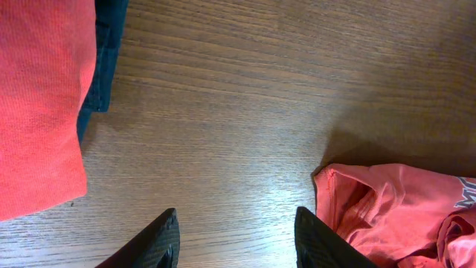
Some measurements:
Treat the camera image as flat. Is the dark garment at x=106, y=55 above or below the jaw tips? Above
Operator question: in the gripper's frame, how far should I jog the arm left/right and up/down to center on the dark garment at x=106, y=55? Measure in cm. Left 7.5 centimetres / up 5.2 centimetres
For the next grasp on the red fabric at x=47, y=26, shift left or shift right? Left
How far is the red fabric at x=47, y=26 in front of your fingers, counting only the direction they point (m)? 0.019 metres
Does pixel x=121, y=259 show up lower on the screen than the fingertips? Yes
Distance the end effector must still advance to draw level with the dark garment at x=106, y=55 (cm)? 7.3 centimetres
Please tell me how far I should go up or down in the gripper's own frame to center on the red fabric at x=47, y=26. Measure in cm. Up 6.9 centimetres
